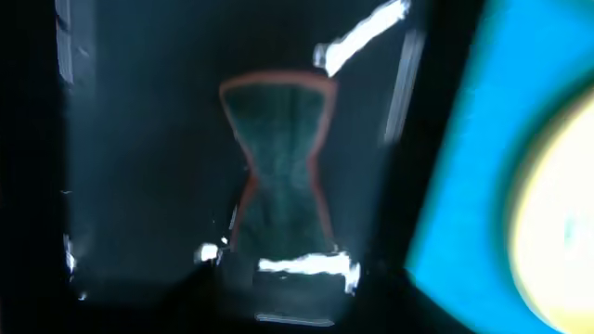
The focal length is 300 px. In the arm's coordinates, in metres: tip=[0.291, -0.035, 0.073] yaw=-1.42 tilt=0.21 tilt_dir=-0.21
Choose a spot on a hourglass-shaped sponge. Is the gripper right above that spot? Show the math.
Hourglass-shaped sponge: pixel (279, 158)
Spot straight below the gripper: (287, 198)
Error right in the picture ~ -0.004 m
Error up in the picture ~ 0.022 m
Picture right, in the arm's axes = (cos(yaw), sin(yaw)) = (cos(-1.42), sin(-1.42)) = (0.150, -0.989)
Picture up, in the arm's axes = (-sin(yaw), cos(yaw)) = (0.989, 0.150)
Move = error right * picture right + error up * picture up = -0.004 * (0.150, -0.989) + 0.022 * (0.989, 0.150) = (0.021, 0.007) m
Target = tip + move = (0.291, -0.035) + (0.021, 0.007) = (0.312, -0.028) m
Distance to move = sqrt(0.021**2 + 0.007**2) = 0.022 m
Lined up (within 0.02 m)? 0.022 >= 0.02, so no
